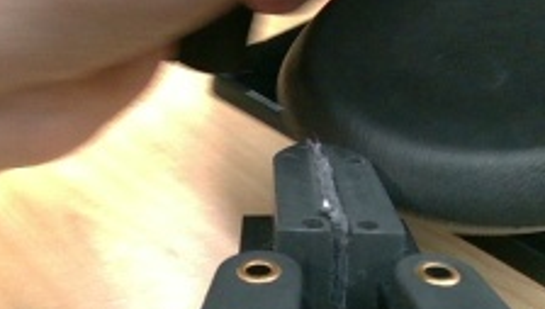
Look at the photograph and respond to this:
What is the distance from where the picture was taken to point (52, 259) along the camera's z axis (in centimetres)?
19.0

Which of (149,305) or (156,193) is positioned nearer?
(149,305)

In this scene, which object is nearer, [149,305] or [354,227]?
[354,227]

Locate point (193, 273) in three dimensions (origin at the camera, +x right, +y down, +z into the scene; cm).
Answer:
(-2.9, 4.4, 19.3)

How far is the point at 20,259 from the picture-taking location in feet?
0.616

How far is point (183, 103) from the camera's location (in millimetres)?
274

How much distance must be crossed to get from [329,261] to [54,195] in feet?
0.545

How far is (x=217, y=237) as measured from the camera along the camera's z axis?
20.8 cm

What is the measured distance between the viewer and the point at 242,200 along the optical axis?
22.6 centimetres

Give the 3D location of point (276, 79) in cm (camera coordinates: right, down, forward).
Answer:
(0.2, -4.0, 28.4)

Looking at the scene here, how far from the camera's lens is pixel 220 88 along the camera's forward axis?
0.280m

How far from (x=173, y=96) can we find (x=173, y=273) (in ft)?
0.377

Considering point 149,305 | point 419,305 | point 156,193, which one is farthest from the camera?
point 156,193

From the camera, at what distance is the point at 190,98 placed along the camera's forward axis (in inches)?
10.99

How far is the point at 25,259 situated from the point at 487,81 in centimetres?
16.4

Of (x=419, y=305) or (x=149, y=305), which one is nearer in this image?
(x=419, y=305)

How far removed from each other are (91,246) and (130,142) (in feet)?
0.206

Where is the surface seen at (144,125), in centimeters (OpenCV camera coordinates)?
(-6.2, -1.4, 25.7)

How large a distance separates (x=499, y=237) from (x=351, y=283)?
16.3cm

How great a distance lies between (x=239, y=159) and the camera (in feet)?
0.808

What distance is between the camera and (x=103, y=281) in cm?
18.5

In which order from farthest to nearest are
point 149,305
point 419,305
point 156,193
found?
point 156,193 > point 149,305 > point 419,305
